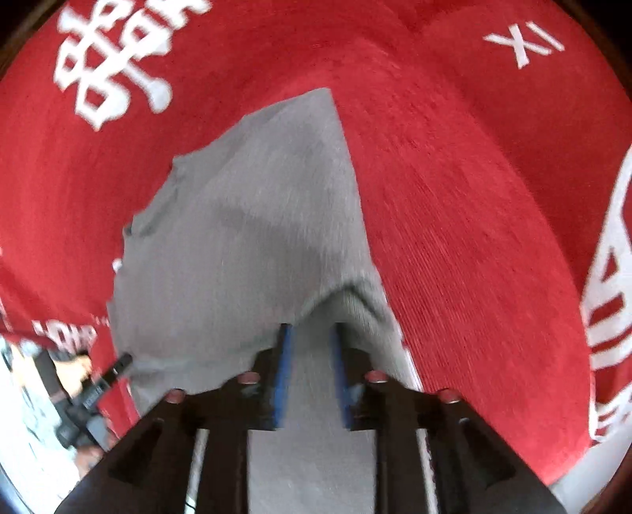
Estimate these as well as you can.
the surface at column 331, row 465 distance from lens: 0.112 metres.
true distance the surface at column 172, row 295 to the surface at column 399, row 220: 0.189 metres.
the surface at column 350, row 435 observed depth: 0.111 metres.
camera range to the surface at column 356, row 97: 0.140 metres.
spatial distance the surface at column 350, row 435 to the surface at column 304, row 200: 0.137 metres.
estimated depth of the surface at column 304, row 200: 0.135 metres.
